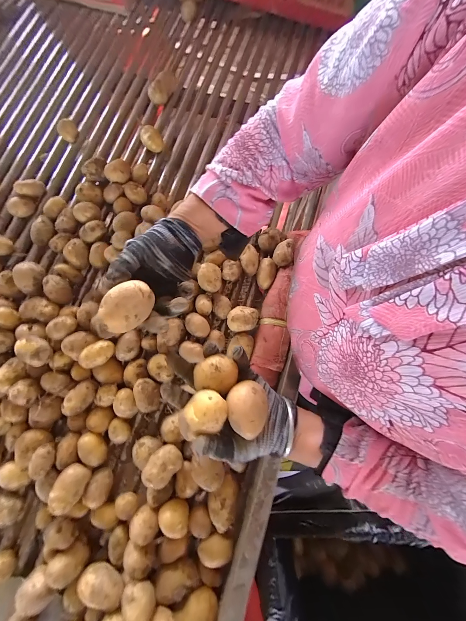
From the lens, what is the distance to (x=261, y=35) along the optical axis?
0.598 metres

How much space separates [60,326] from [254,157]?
380 millimetres

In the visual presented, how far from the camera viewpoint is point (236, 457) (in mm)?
248

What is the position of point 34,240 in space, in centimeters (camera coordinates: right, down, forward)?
(-37.7, -13.3, 45.6)

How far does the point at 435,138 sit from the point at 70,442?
1.738 feet

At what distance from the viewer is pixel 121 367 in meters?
0.406

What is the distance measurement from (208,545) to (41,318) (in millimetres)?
435

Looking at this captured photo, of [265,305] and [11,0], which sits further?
[11,0]

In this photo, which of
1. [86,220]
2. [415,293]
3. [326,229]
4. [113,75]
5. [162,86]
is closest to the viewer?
[415,293]

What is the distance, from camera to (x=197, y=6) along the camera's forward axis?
584mm

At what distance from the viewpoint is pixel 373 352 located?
19.0 centimetres

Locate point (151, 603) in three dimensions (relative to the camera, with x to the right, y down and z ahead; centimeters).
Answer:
(-10.5, 37.6, 30.8)

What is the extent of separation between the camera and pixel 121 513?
34.9cm

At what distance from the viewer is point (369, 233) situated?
183mm

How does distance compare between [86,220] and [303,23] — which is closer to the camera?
[86,220]

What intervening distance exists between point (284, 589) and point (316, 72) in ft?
2.462

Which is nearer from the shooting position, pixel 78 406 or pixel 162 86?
pixel 78 406

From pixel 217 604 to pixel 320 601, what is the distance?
0.430 meters

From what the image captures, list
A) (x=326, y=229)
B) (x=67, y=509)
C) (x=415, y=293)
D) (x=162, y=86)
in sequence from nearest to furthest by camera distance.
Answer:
1. (x=415, y=293)
2. (x=326, y=229)
3. (x=67, y=509)
4. (x=162, y=86)

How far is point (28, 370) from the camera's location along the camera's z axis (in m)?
0.398

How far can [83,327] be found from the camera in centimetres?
41.1

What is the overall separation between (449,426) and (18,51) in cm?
106.9

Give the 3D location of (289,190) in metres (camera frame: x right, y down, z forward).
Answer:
(0.080, -0.170, 0.339)
